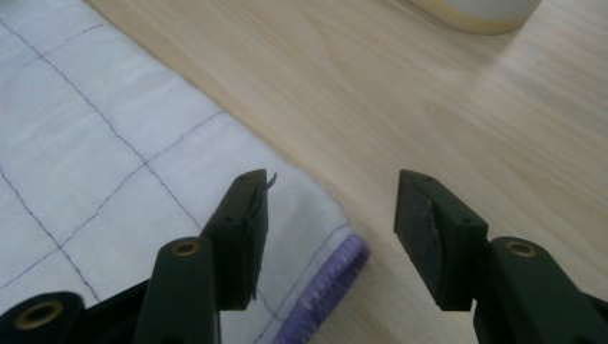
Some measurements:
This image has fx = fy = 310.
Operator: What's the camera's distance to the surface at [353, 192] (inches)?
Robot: 5.5
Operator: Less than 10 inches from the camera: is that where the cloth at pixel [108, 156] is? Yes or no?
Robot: yes
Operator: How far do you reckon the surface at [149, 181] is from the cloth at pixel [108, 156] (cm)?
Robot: 2.7
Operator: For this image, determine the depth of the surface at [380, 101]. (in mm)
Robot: 160
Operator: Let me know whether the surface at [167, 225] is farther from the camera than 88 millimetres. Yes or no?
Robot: yes
